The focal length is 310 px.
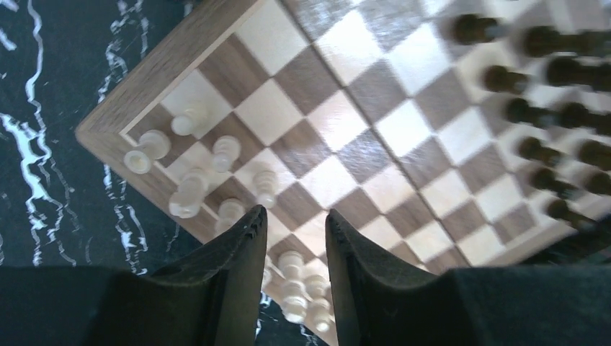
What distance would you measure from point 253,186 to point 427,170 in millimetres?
118

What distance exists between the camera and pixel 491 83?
18.3 cm

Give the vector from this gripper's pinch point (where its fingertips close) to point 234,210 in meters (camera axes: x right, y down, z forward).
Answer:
(-0.041, 0.005, 0.055)

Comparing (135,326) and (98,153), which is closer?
(135,326)

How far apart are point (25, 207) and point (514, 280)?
0.997ft

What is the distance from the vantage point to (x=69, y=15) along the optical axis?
0.18 meters

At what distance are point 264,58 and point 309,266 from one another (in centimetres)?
15.4

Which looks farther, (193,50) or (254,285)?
(193,50)

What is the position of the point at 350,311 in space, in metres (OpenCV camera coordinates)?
(0.012, 0.033, 0.077)

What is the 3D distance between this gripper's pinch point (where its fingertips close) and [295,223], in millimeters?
76

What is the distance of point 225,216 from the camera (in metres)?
0.20

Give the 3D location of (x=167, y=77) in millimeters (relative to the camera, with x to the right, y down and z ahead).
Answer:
(-74, -55, 174)

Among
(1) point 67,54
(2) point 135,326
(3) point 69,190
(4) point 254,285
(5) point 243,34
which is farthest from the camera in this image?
(3) point 69,190

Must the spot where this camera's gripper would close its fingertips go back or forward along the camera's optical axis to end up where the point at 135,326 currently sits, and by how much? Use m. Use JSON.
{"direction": "back", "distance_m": 0.112}

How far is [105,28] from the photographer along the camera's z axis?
7.23 inches

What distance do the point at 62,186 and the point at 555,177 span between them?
1.140 ft

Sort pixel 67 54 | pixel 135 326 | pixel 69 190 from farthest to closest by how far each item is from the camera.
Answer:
pixel 69 190
pixel 67 54
pixel 135 326

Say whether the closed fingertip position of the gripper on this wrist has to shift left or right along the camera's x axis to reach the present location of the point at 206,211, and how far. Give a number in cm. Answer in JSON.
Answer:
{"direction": "left", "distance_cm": 6.2}

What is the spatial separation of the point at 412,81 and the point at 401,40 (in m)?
0.02

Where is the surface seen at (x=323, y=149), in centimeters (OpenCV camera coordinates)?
(1.5, -1.7, 19.9)

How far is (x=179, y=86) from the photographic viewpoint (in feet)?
0.58

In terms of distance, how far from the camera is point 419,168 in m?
0.21

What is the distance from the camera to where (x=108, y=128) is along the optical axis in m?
0.18

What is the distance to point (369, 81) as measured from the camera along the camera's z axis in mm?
182

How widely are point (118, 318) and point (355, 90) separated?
0.565 feet

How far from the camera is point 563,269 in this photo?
34mm

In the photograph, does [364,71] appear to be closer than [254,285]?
No
